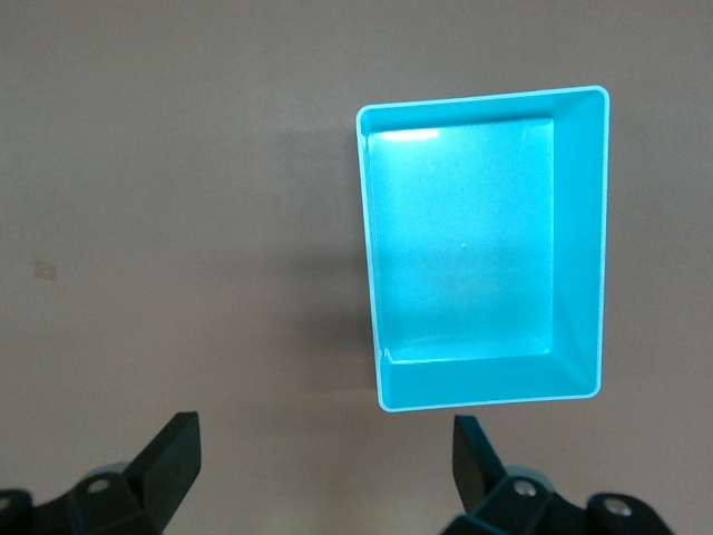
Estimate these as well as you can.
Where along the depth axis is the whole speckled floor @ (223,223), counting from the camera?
53.3 cm

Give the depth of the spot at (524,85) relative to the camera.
49.8 cm

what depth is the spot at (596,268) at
44.3 cm

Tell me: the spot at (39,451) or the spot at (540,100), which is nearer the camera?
The spot at (540,100)

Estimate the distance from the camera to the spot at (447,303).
54.8 cm

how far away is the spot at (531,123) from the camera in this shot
50.5 cm

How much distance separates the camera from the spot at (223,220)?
53.3 cm

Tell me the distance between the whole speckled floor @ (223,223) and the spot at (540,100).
38.2 cm

